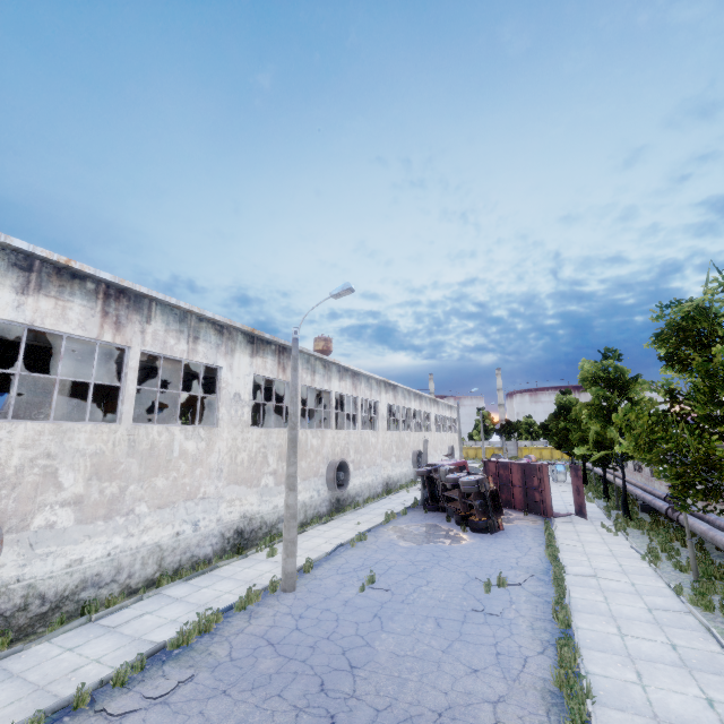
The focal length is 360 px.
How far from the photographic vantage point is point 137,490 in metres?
12.1

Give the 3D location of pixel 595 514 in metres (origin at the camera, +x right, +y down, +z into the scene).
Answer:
(14.69, 9.57, 22.77)

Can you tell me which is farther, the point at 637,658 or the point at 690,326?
the point at 690,326

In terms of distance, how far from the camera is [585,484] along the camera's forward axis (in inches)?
1297

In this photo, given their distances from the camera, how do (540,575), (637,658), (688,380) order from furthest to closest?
(540,575)
(688,380)
(637,658)

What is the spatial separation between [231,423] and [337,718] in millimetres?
11714

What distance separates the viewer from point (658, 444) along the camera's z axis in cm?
941

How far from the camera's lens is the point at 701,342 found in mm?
8875

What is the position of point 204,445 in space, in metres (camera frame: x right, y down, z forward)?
(-6.43, 3.39, 14.76)

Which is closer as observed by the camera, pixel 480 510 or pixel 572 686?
pixel 572 686

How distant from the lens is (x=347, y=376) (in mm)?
27062

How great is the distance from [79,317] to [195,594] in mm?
9448

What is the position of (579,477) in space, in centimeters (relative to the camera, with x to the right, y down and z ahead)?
(1289, 686, 2142)

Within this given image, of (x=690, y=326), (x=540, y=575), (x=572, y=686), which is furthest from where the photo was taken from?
(x=540, y=575)

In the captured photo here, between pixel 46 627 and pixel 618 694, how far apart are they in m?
13.6

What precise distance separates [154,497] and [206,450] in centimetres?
259

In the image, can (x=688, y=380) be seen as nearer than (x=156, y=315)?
Yes

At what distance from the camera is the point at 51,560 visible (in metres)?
9.86

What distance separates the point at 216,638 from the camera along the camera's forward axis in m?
9.07

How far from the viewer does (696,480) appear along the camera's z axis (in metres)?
9.20

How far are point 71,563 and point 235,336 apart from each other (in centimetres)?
990

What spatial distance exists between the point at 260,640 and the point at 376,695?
3406 mm

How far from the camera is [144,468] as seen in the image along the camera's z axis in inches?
489
